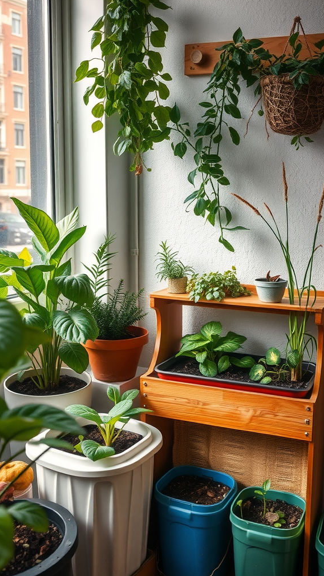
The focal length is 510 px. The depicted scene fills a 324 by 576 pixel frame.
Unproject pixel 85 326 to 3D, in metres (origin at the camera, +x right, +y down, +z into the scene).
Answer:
(-0.25, 0.13, 1.66)

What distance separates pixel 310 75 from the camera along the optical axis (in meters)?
1.64

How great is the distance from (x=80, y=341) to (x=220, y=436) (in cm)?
81

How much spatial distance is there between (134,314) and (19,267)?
567 millimetres

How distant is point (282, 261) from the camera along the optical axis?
78.8 inches

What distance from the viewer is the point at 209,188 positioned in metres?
2.10

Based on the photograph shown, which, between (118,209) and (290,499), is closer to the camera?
(290,499)

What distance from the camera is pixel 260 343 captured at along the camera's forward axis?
81.7 inches

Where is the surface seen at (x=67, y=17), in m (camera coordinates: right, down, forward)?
(-0.40, -1.13, 2.15)

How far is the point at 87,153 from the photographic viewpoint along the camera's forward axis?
2.19m

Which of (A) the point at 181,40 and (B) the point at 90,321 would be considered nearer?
(B) the point at 90,321

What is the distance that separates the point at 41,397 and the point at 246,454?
2.79 ft

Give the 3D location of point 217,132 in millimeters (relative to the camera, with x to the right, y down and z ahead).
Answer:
(223, -622, 2052)

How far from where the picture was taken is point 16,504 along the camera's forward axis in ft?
3.70

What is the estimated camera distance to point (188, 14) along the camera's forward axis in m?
2.06

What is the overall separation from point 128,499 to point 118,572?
25 centimetres

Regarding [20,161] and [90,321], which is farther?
[20,161]

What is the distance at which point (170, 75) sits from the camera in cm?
213

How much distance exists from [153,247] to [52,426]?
1.44 meters

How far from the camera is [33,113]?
206 cm

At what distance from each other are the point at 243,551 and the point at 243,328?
2.68 feet
